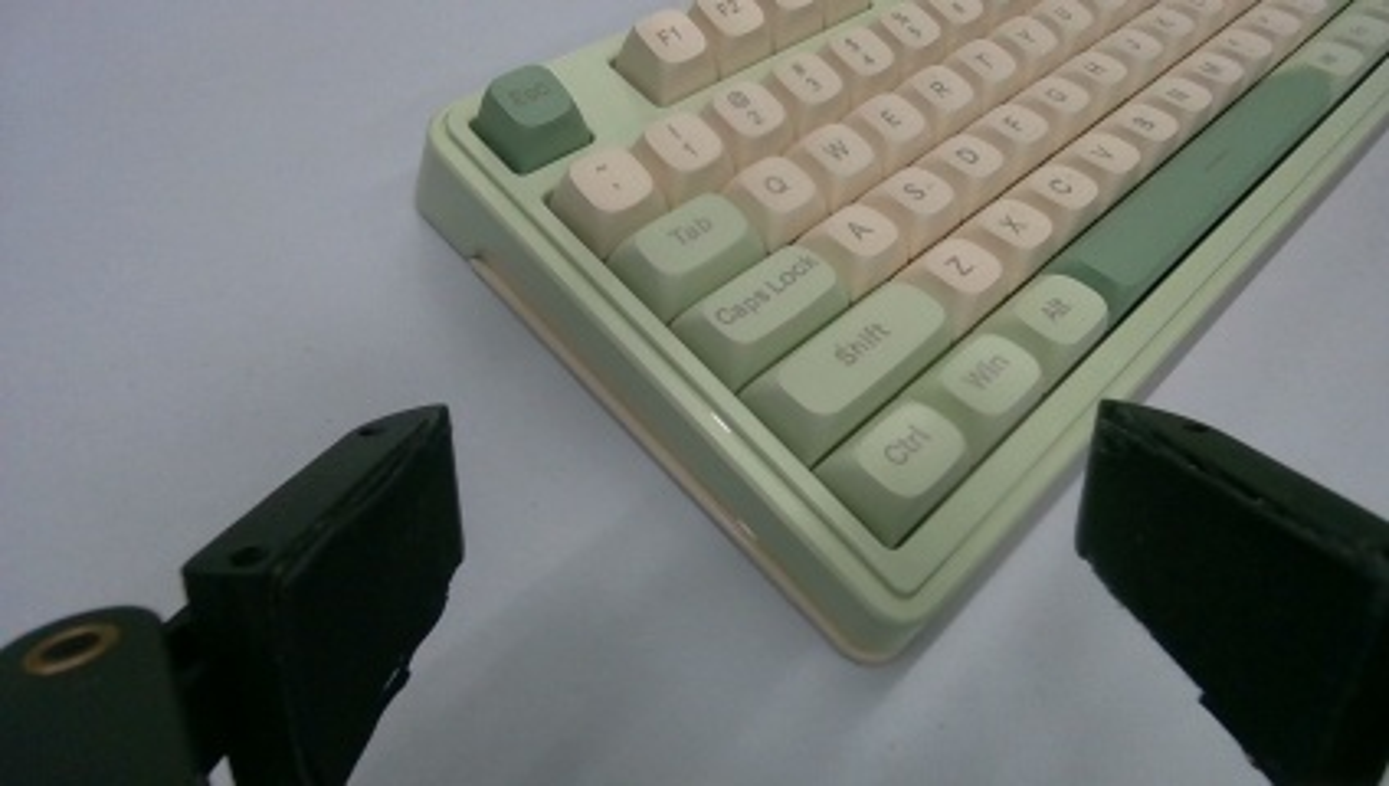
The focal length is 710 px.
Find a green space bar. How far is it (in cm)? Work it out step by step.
Position in the image: (1154, 224)
Opposite edges: (1173, 157), (1226, 210)
Size in pixels = √((1226 − 1173)² + (210 − 157)²) = 75 px
Real size ≈ 1.7 cm
Distance from the camera = focal length × real size / size in pixels = 710 × 1.7 / 75 = 16.1 cm
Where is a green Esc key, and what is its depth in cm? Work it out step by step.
Position in the image: (532, 129)
Opposite edges: (502, 75), (549, 161)
Size in pixels = √((549 − 502)² + (161 − 75)²) = 98 px
Real size ≈ 2.0 cm
Distance from the camera = focal length × real size / size in pixels = 710 × 2.0 / 98 = 14.5 cm
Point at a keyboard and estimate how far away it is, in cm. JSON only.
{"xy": [859, 224], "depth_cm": 14.4}
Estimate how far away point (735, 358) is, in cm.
12.6
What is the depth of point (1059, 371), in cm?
13.3
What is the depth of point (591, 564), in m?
0.132
